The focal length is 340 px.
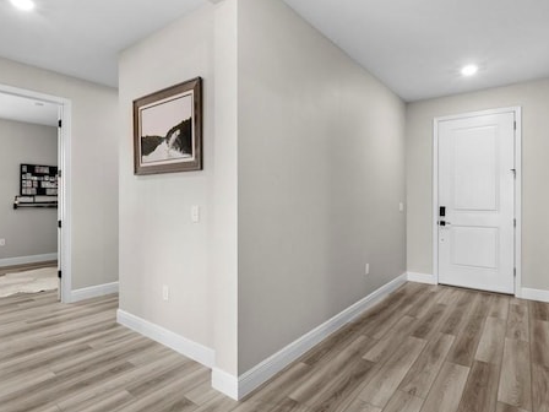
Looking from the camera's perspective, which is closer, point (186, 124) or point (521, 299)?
point (186, 124)

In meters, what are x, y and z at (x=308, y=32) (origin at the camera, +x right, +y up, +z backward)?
(0.26, 1.39, -2.77)

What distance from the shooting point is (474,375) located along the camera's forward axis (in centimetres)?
237

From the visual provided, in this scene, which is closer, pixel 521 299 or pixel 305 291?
pixel 305 291

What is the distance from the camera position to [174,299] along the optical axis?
9.01 feet

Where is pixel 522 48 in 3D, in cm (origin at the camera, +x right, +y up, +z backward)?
(232, 147, -331)

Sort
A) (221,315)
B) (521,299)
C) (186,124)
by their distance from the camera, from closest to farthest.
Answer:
(221,315)
(186,124)
(521,299)

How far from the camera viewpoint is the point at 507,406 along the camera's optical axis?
2020mm

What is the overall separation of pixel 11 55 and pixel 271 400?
3980 millimetres

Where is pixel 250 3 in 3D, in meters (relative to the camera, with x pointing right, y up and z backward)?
(-0.15, 1.27, -2.15)

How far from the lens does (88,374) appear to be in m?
2.28

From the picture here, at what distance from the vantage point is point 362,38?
3.08m

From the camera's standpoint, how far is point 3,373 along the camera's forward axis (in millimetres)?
2269

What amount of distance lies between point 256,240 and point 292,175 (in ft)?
2.02

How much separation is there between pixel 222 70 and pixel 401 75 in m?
2.64

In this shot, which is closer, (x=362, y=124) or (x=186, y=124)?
(x=186, y=124)

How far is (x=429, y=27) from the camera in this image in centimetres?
290

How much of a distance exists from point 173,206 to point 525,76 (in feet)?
13.7

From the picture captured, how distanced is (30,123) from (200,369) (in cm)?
634

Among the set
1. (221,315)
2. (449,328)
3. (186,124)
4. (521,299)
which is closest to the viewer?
(221,315)

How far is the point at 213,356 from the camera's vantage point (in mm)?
2411

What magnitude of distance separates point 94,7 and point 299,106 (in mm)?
1722

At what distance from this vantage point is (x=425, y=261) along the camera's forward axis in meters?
4.93
